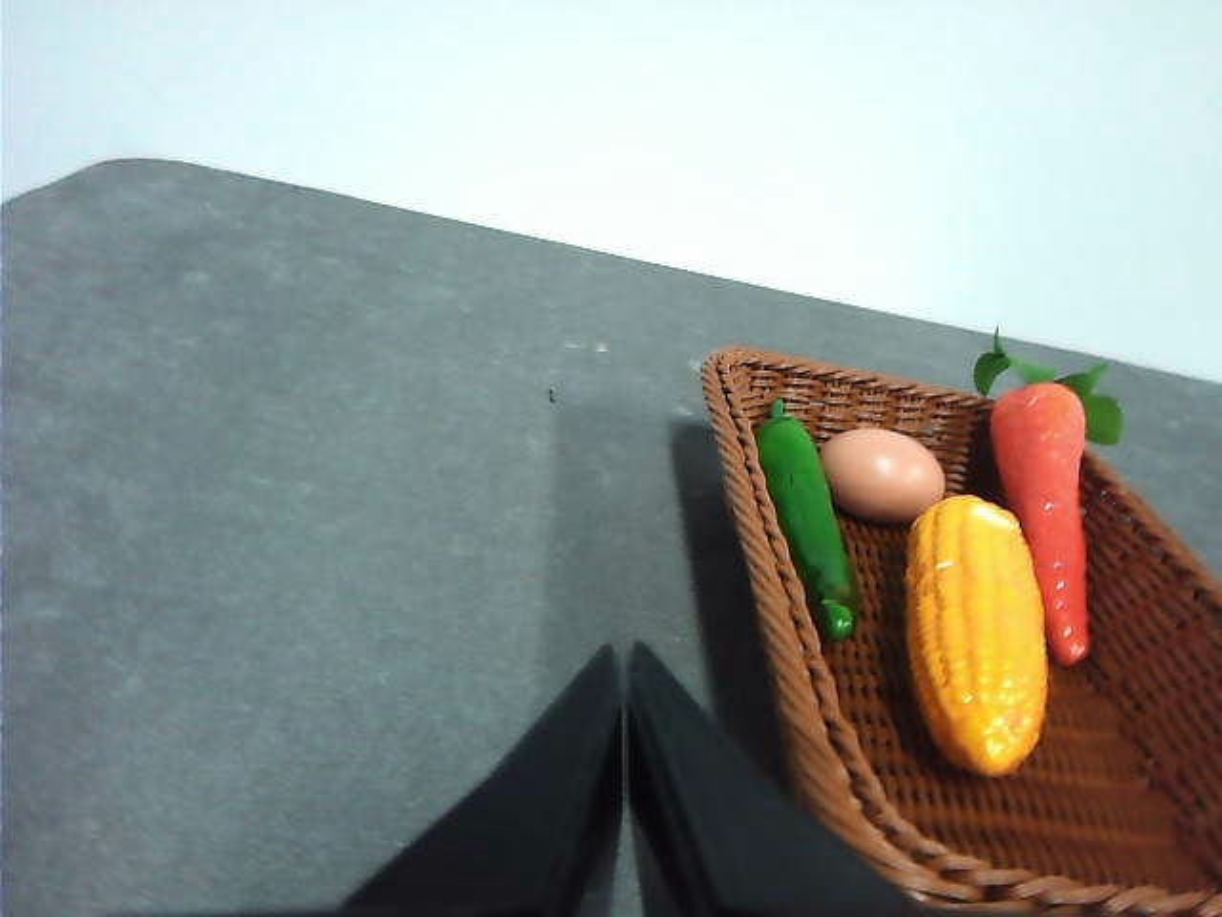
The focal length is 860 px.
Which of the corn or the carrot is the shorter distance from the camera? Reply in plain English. Closer: the corn
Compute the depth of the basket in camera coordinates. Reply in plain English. 24.6 centimeters.
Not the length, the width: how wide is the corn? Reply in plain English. Close to 4.6 centimeters.
